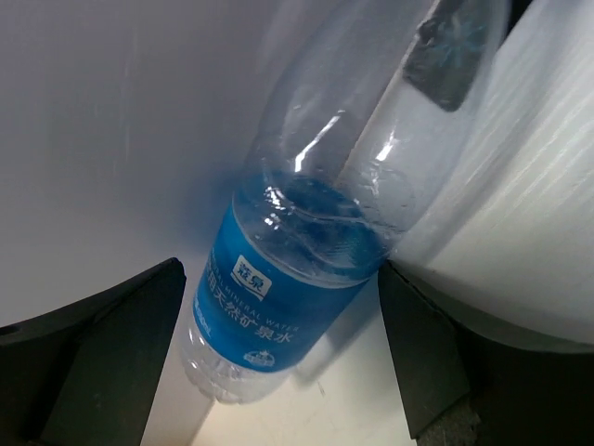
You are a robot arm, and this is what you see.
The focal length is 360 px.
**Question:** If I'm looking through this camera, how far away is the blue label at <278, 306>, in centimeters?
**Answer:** Looks like 13.3 centimetres.

